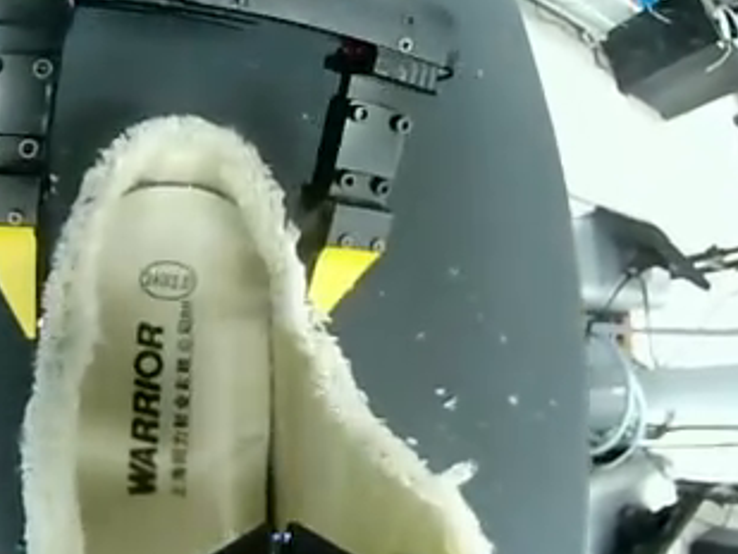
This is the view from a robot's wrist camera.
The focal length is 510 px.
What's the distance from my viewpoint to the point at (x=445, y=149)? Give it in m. 0.248 meters
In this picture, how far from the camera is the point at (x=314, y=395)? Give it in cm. 11.7 centimeters
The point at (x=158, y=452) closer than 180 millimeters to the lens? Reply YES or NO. YES
